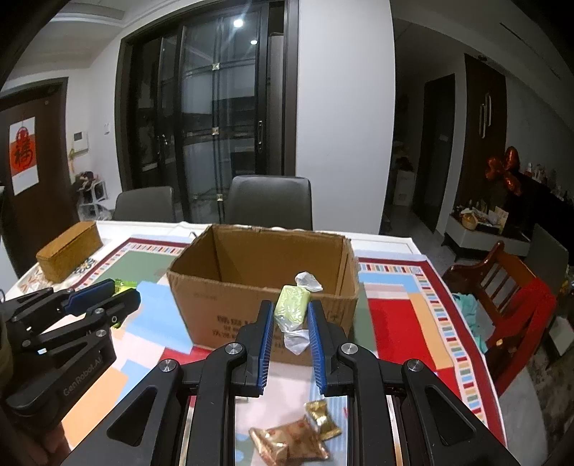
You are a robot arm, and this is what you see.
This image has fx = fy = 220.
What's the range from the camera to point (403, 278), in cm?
48.1 centimetres
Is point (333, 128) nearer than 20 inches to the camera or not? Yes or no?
No
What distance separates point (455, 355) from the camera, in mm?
274 millimetres
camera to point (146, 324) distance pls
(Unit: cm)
33.6 centimetres
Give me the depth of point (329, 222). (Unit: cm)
145.4 centimetres
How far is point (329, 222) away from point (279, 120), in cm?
75.4 centimetres
